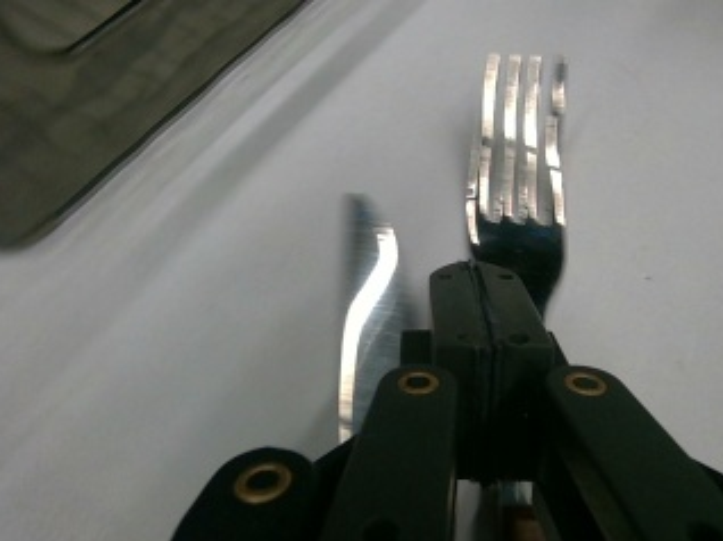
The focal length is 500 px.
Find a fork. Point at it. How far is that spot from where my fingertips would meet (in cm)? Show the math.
Where the fingertips would meet: at (469, 305), depth ~ 11.4 cm
Fork: at (517, 187), depth ~ 11.7 cm
Ahead = object depth - fingertip depth = 11.7 - 11.4 = 0.3 cm
Right of the fingertips ~ 1.2 cm
Down from the fingertips ~ -2.8 cm
Distance = sqrt(ahead**2 + right**2 + down**2) = sqrt(0.3**2 + 1.2**2 + (-2.8)**2) = 3.1 cm
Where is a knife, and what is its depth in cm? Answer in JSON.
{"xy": [378, 319], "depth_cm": 11.1}
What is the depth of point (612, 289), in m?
0.121
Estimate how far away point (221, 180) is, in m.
0.129
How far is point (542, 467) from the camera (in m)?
0.073
